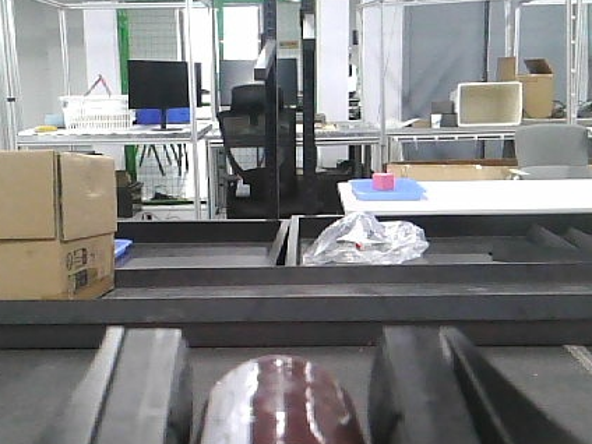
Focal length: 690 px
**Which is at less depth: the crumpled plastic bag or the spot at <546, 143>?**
The crumpled plastic bag

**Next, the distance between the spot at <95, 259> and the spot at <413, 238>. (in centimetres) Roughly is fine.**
76 cm

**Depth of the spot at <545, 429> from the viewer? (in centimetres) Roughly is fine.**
8 cm

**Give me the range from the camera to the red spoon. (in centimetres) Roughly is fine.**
No red spoon visible

